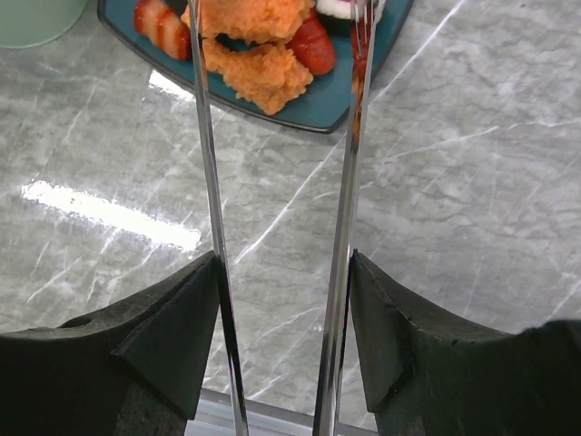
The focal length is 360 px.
1. Compare the depth of point [384, 282] and point [272, 386]. Which is farther?
Point [272, 386].
2. Compare the depth of point [297, 57] and point [263, 190]. Which is farther?
Point [263, 190].
3. Estimate how far from the lens point [352, 53] is.
0.239 m.
4. How far is point [320, 233] from where the picture was taken?
0.271 m.
